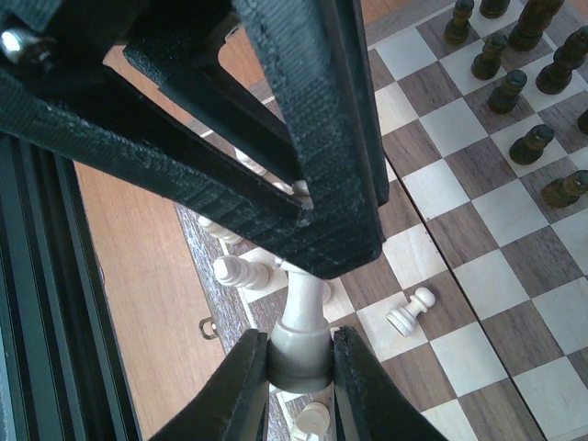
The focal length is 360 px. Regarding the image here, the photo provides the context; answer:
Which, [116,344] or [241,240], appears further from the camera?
[116,344]

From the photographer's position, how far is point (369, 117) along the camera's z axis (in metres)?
0.082

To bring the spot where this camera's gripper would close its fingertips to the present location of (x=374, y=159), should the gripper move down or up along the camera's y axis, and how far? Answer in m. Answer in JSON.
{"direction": "up", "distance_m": 0.048}

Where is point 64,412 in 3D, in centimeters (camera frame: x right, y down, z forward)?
(-17.0, 14.3, 26.4)

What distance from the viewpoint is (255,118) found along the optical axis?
0.093 m

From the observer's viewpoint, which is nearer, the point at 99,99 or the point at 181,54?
the point at 99,99

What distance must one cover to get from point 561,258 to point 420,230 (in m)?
0.074

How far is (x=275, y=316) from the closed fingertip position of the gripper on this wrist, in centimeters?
12.8

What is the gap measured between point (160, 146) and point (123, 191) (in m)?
0.261

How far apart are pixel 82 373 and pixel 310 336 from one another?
26.9 centimetres

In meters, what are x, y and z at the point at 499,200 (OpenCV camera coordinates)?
(0.117, -0.011, 0.205)

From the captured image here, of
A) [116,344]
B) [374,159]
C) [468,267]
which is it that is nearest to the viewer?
[374,159]

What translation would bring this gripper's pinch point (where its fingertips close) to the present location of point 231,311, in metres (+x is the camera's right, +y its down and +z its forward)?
(-0.040, 0.024, 0.132)

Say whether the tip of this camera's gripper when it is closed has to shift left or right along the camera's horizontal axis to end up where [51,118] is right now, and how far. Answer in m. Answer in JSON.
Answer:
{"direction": "left", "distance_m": 0.040}

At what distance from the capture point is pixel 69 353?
27.6cm

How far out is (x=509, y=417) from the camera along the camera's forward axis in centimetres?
18.0

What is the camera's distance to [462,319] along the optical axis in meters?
0.195

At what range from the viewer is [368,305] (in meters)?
0.208

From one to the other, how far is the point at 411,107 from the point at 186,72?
175 mm

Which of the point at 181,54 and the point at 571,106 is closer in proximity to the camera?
the point at 181,54

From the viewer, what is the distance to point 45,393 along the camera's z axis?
271mm

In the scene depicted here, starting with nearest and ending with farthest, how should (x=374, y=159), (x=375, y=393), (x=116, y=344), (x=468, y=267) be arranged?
(x=375, y=393), (x=374, y=159), (x=468, y=267), (x=116, y=344)

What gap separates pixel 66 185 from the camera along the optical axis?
0.314 m

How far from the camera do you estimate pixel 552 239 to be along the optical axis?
0.194 meters

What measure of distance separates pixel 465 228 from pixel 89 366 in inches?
11.34

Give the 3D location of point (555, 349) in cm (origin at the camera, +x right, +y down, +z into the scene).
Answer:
(13.4, 6.6, 18.2)

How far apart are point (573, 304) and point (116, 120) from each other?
0.224 m
